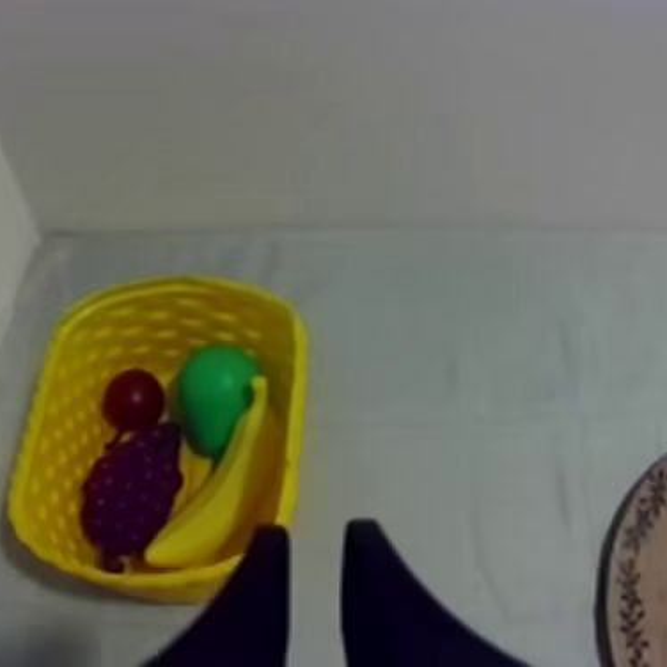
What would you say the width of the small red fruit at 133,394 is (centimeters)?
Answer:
About 4.8 centimeters.
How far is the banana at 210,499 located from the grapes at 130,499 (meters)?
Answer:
About 0.057 meters.
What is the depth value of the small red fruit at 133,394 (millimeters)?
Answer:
About 527 millimeters.
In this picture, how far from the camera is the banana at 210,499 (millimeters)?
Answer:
About 472 millimeters.
